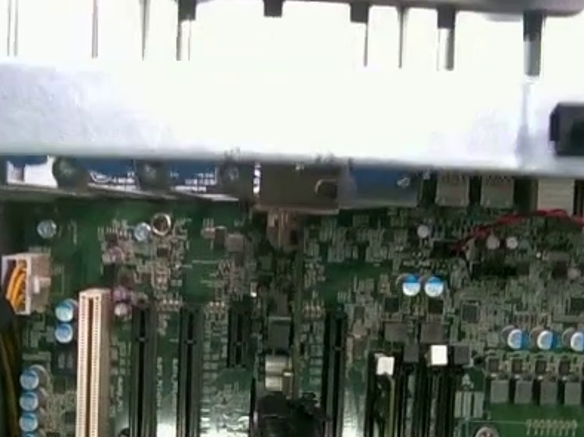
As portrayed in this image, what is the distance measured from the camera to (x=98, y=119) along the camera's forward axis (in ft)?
0.323

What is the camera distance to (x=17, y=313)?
221 millimetres

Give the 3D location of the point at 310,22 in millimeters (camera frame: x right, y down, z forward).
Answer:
(8, -89, 270)

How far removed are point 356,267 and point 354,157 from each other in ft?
0.507

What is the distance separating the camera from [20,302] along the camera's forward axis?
0.220 metres

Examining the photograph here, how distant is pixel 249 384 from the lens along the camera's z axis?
249 mm

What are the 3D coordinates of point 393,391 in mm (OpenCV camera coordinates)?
(42, 72, 243)

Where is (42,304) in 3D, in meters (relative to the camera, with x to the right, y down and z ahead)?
(-0.105, 0.036, 0.239)

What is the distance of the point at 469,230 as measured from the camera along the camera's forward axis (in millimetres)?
250

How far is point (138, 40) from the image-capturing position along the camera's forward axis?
265 mm

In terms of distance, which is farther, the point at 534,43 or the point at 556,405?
the point at 534,43

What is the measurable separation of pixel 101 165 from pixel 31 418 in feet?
0.523

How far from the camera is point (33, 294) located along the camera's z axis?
22.7 centimetres

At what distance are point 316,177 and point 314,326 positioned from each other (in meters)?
0.122

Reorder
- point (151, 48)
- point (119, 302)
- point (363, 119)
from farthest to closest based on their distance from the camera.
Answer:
point (151, 48) > point (119, 302) > point (363, 119)

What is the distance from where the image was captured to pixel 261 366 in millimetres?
249

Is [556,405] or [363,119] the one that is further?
[556,405]

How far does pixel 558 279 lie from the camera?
9.96 inches

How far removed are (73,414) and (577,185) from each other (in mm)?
225

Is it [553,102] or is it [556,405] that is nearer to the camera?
[553,102]

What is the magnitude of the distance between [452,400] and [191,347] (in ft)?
0.368

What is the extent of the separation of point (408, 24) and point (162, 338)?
0.179m

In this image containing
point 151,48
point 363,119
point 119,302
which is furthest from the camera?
point 151,48
